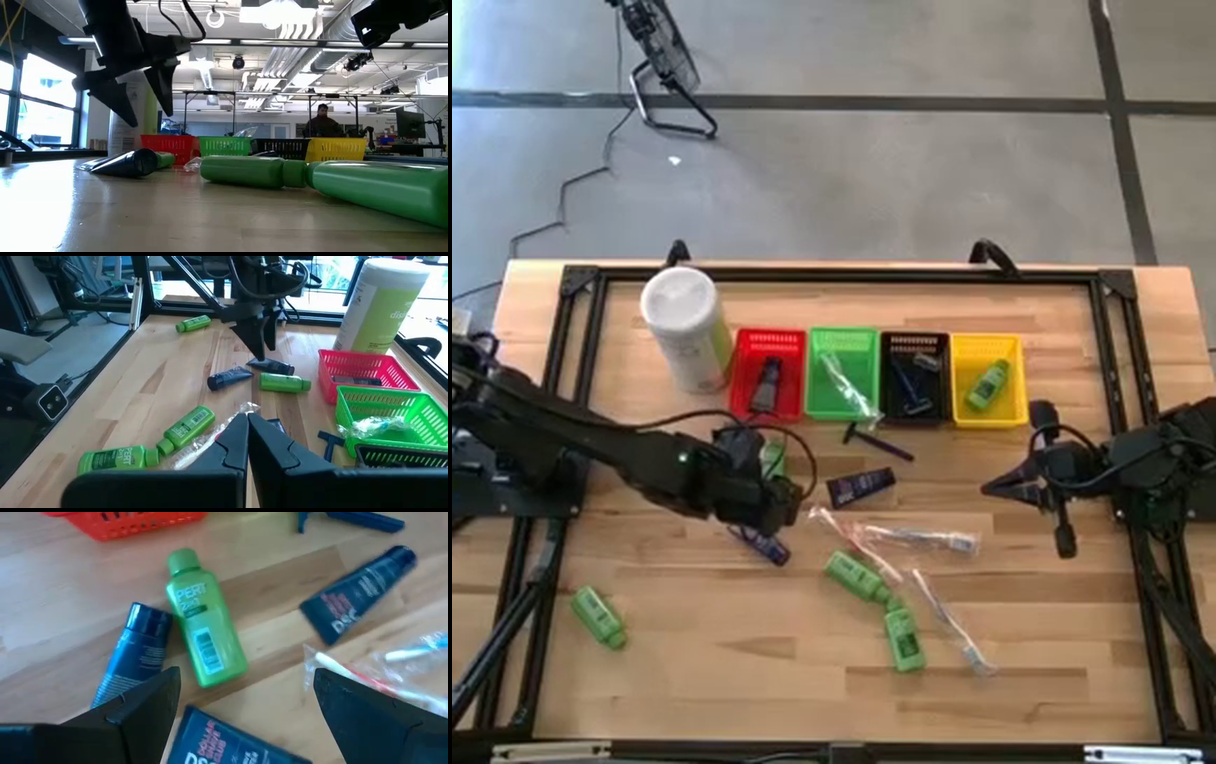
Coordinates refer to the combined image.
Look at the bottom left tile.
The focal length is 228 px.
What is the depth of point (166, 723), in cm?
9.0
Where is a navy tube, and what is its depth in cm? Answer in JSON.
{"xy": [358, 594], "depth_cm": 19.1}
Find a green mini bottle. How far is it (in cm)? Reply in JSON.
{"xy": [204, 617], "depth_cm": 15.2}
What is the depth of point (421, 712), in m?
0.06
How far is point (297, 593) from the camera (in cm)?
19.5
